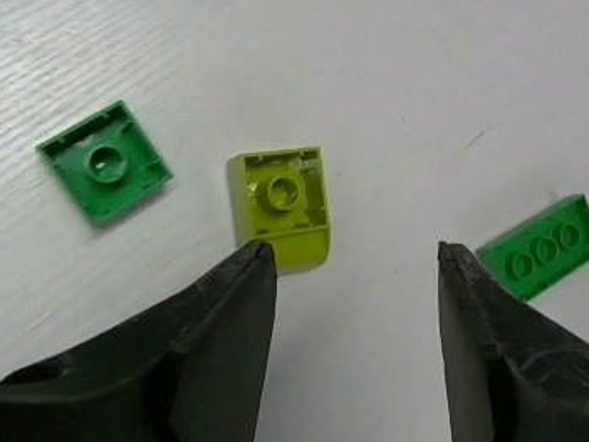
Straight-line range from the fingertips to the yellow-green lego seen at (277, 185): 11 centimeters.
